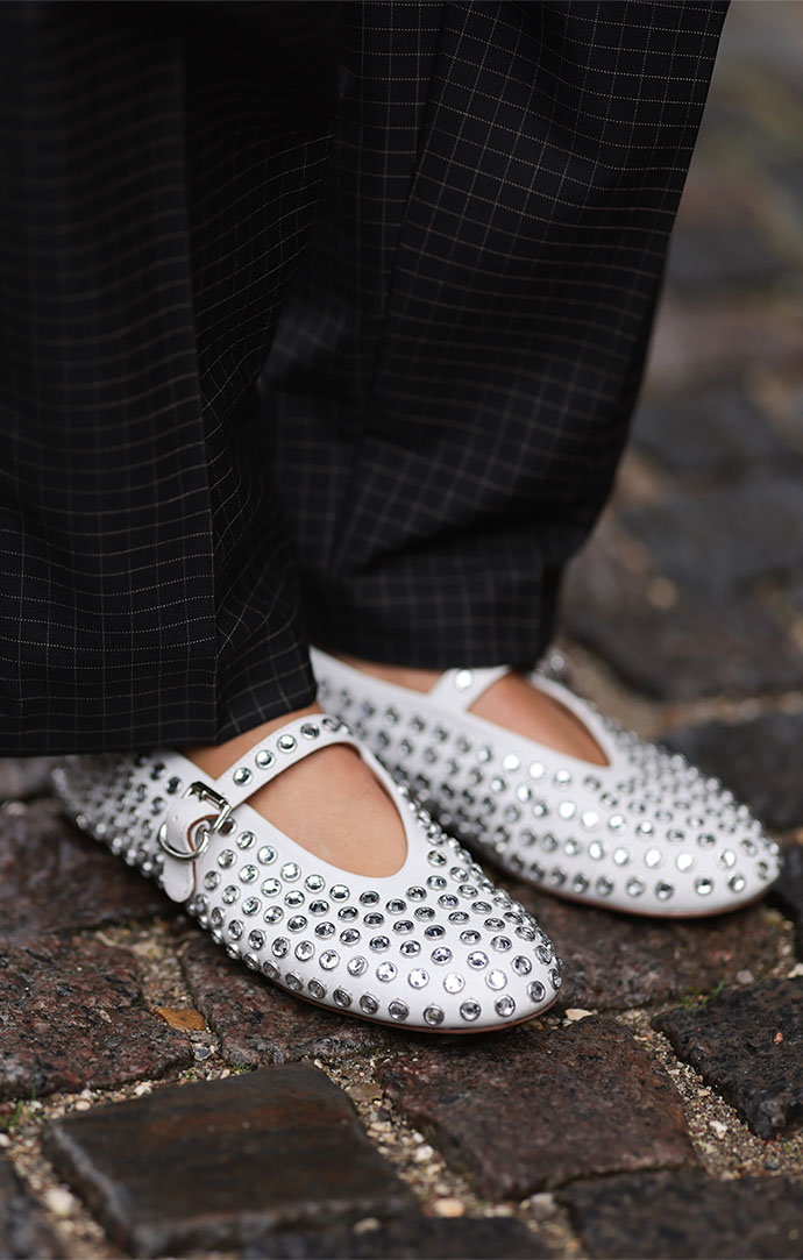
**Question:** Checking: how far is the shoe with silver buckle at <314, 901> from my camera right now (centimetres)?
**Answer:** 73.1

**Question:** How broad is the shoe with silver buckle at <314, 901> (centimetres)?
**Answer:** 8.4

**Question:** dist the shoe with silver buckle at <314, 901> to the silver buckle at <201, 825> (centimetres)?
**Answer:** 5.3

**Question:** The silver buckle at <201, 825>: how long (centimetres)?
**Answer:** 2.9

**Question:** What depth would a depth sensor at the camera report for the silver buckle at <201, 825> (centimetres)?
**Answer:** 75.4

